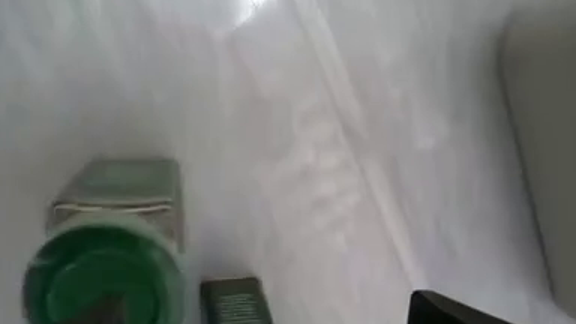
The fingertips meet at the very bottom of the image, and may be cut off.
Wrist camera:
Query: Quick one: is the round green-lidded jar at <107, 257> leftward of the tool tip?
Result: Yes
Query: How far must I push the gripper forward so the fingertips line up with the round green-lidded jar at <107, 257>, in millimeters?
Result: 19 mm
